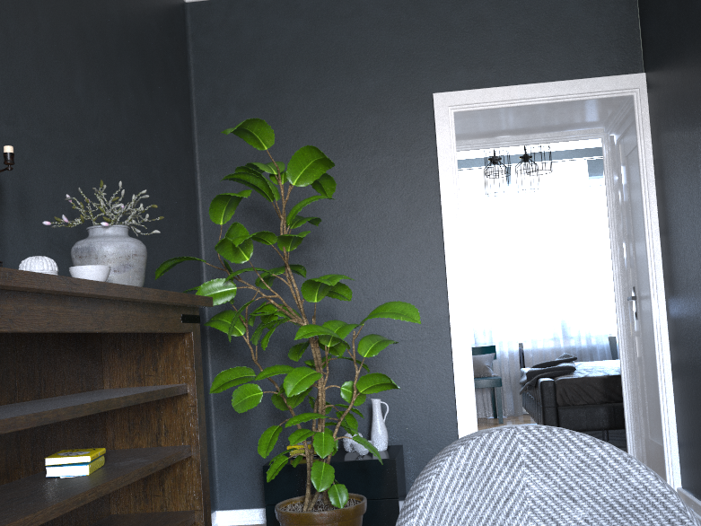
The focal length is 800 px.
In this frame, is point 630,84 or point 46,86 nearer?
point 46,86

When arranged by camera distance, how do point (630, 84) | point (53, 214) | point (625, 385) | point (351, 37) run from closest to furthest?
point (53, 214)
point (630, 84)
point (351, 37)
point (625, 385)

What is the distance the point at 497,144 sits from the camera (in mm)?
5276

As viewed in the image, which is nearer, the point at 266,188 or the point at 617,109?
the point at 266,188

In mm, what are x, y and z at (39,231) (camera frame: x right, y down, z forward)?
(-1069, -108, 2803)

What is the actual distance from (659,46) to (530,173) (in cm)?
359

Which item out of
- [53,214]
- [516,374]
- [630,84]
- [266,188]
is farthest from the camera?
[516,374]

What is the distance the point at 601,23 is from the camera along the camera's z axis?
170 inches

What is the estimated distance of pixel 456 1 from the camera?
4.45 meters

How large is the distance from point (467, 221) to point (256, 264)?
4747 mm

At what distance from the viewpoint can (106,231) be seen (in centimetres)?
269

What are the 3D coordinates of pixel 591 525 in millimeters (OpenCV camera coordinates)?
(364, 398, 1173)

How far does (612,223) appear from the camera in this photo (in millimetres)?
5123

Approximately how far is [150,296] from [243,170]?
104 centimetres

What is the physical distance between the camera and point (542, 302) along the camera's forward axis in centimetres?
864

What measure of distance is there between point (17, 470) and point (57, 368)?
16.0 inches

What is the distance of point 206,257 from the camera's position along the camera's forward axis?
452 centimetres

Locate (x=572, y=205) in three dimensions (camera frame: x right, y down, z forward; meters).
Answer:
(2.44, -0.64, 8.68)

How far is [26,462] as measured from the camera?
2.50 metres

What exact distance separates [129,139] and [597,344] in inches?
245

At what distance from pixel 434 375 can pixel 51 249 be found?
217 centimetres

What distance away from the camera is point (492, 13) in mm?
4410
